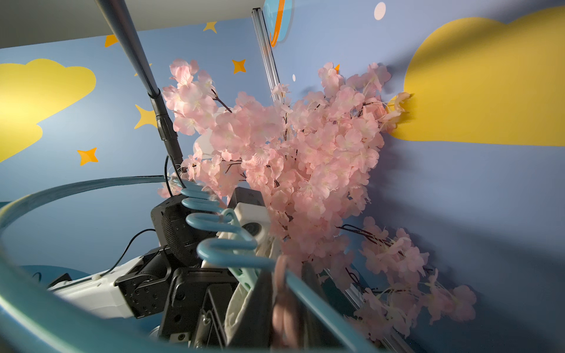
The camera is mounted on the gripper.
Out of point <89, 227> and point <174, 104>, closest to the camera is point <174, 104>.
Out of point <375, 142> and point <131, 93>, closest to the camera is point <375, 142>.
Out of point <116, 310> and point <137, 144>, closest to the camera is point <116, 310>.
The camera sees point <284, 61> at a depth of 66 cm.
